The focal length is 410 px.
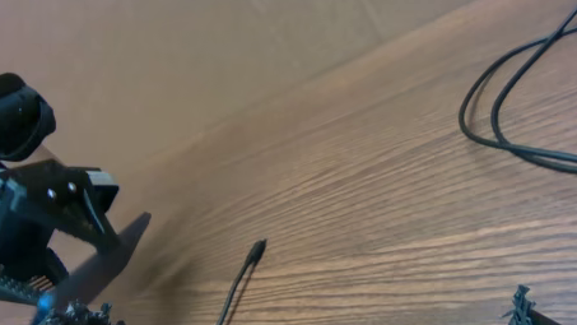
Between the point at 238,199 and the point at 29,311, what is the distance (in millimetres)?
419

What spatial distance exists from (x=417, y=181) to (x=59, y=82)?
0.766 m

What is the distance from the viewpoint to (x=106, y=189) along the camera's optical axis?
430 mm

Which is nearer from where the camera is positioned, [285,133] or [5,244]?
[5,244]

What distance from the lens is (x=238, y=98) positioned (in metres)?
0.738

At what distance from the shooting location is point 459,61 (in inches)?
17.13

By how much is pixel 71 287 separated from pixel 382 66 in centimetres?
42.3

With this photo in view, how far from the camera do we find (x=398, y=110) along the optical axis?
0.438m

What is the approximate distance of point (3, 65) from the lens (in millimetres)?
853

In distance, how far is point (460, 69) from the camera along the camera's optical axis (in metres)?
0.423

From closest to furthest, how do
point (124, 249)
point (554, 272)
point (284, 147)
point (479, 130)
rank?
point (554, 272) → point (479, 130) → point (124, 249) → point (284, 147)

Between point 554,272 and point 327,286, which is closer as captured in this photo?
point 554,272

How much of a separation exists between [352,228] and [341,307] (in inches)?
2.91

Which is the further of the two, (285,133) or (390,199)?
(285,133)

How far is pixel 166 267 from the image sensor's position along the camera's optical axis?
0.490m

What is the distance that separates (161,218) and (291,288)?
13.04 inches

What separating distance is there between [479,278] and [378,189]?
13.3 centimetres

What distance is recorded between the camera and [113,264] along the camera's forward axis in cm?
34.6

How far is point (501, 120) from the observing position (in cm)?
33.1

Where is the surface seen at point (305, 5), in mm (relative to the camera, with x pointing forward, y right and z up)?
(596, 24, 223)

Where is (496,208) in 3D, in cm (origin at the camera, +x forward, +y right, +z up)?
(27.2, 14.1, -3.1)

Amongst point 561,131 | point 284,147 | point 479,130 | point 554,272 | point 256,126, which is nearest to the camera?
point 554,272

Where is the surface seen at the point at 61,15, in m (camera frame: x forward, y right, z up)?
(0.730, -0.387, 0.250)
